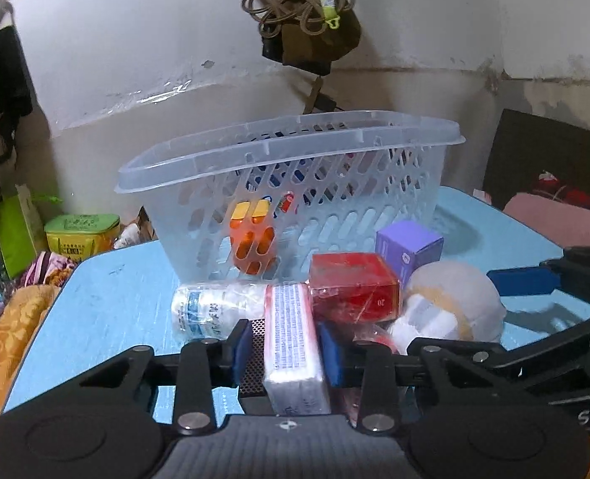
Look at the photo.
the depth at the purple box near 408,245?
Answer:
207 mm
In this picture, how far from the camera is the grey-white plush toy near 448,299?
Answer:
152 mm
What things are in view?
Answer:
A black gripper, a clear plastic basket, a pink-and-white pack, a red box, a purple box, a white rounded bundle, a clear-wrapped roll and a blue table.
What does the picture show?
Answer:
A black gripper is around a pink-and-white wrapped pack on a blue table, with other small packages and a clear plastic basket behind it.
